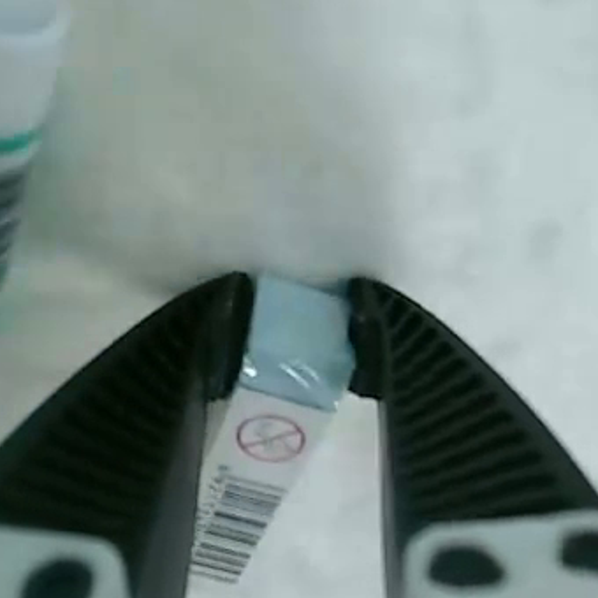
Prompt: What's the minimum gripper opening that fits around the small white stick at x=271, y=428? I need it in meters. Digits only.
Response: 0.018

